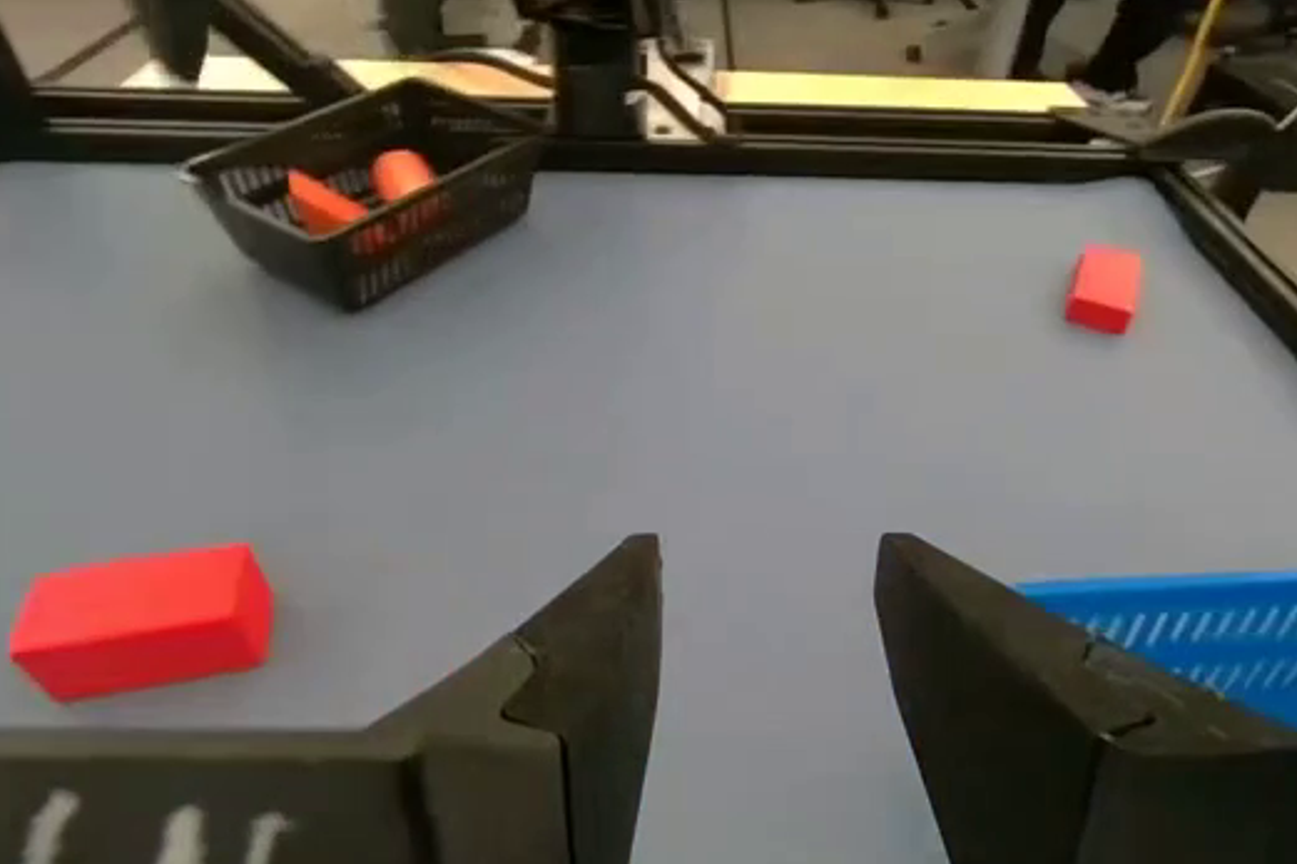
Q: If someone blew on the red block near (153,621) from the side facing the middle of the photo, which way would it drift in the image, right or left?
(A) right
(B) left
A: (B) left
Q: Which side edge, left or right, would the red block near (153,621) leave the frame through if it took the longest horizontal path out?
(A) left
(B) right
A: (B) right
